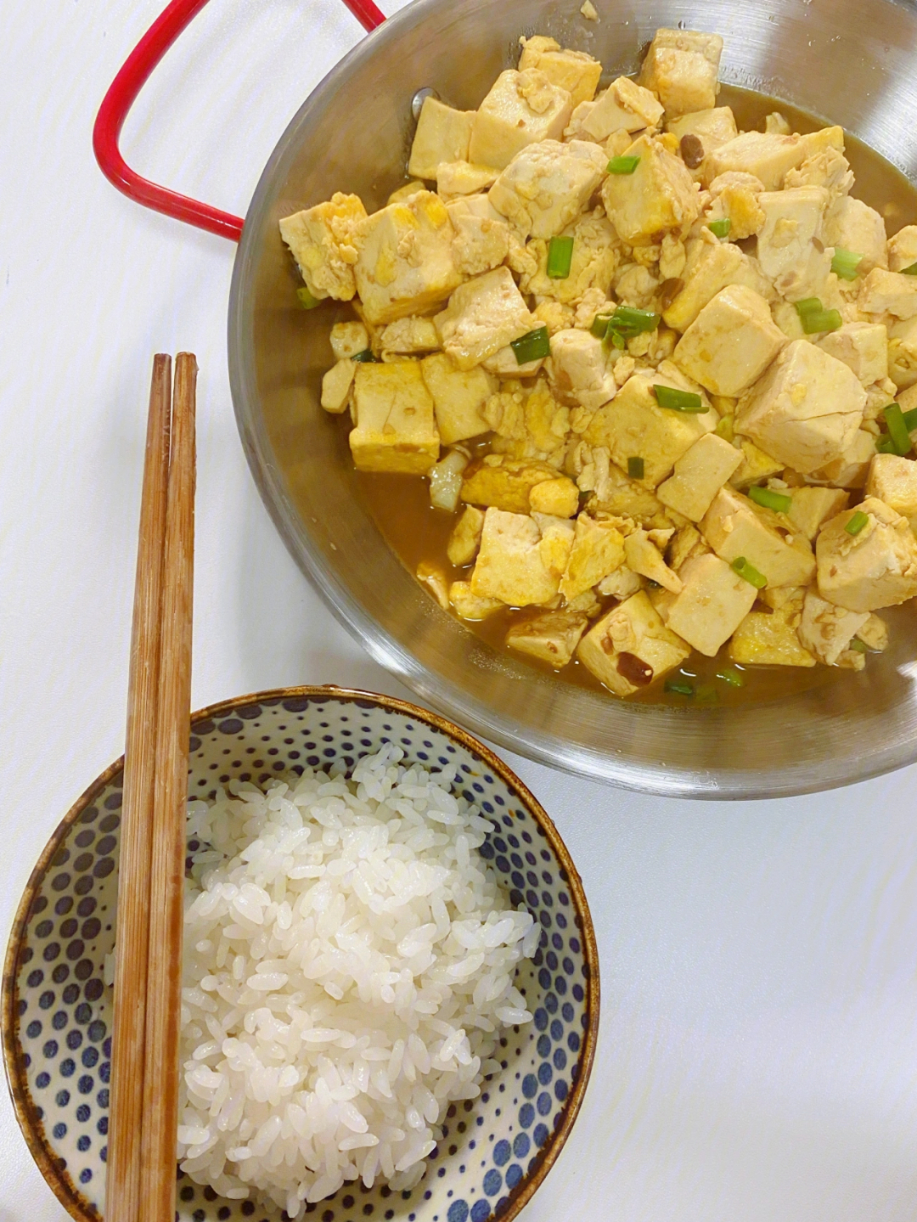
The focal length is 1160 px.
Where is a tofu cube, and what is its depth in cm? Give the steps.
Position in the image: (406, 259)
Edges: (376, 325), (429, 191)
Size in pixels = sqrt((429 - 376)**2 + (325 - 191)**2) = 144 px
Real size ~ 2.9 cm
Distance from the camera = focal length * real size / size in pixels = 1160 * 2.9 / 144 = 23.4 cm
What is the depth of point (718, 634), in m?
0.242
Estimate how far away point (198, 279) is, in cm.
26.0
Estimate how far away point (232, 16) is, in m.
0.269
